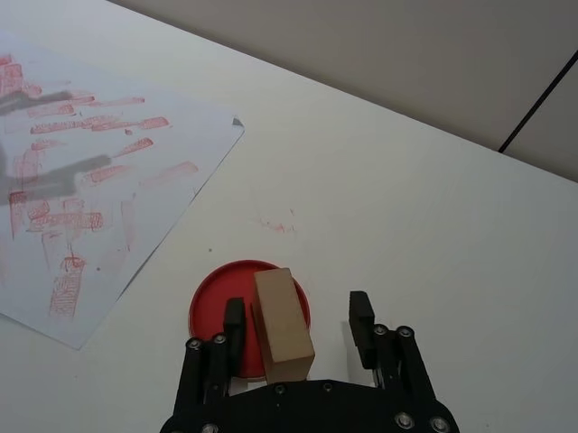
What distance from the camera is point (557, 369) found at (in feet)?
0.719

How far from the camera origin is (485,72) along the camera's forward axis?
0.310 m

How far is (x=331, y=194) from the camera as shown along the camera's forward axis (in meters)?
0.272

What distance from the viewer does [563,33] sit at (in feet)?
0.899

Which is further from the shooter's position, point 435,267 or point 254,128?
point 254,128

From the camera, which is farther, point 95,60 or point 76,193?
point 95,60

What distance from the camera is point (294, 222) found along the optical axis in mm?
251

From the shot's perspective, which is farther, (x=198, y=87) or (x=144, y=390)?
(x=198, y=87)

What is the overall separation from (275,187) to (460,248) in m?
0.145

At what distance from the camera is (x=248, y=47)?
14.86 inches

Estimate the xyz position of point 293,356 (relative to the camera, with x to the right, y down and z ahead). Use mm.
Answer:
(1, 57, 144)

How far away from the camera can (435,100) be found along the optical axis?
1.121 feet

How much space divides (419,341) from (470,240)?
9.7 centimetres

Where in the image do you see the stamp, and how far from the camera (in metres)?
(282, 336), 0.150 metres

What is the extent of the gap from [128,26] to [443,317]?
0.398 m

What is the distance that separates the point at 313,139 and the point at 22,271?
8.82 inches

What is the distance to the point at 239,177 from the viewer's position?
267 mm

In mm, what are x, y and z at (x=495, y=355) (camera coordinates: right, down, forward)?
(126, 86, 217)
